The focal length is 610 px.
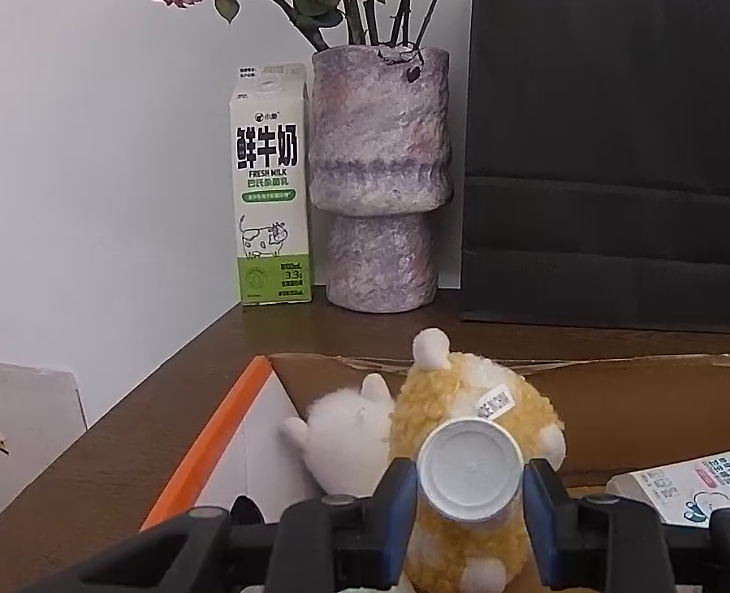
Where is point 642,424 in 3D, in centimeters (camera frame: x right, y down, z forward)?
(14.0, 6.5, 28.2)

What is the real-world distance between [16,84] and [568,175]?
744 millimetres

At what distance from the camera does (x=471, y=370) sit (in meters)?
0.19

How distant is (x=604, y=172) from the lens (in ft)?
1.57

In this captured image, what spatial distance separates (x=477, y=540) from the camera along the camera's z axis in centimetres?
19.6

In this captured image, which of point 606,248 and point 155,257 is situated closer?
point 606,248

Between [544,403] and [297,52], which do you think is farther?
[297,52]

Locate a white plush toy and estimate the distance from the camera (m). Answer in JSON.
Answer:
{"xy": [342, 443], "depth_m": 0.252}

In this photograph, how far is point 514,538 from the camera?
0.20 meters

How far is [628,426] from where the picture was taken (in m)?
0.28

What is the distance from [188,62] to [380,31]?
10.91 inches

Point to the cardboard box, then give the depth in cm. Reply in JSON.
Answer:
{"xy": [680, 403], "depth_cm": 27.6}

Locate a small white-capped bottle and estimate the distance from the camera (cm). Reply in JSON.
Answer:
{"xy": [468, 469], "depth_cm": 15.0}

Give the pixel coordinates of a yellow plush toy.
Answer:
[477,415]

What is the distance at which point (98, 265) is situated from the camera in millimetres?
768

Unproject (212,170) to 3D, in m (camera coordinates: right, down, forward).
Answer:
(-0.182, -0.146, 0.689)

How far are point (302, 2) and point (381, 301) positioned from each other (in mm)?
284

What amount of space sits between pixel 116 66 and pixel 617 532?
0.77 metres

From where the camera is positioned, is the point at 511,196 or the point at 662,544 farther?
the point at 511,196

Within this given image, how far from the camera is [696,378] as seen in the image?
0.27 m

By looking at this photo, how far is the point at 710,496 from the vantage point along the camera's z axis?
0.659 feet
